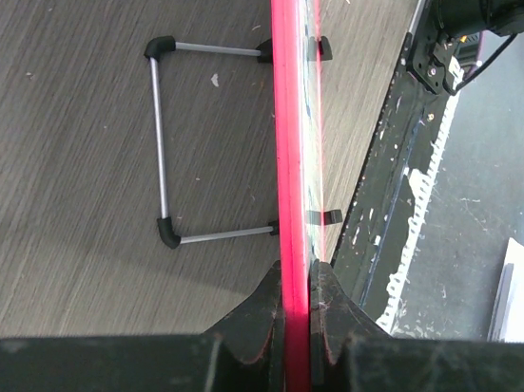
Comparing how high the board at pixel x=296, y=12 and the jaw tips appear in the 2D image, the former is higher.
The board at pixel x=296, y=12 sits 0.088 m from the gripper's fingertips.
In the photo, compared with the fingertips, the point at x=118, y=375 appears lower.
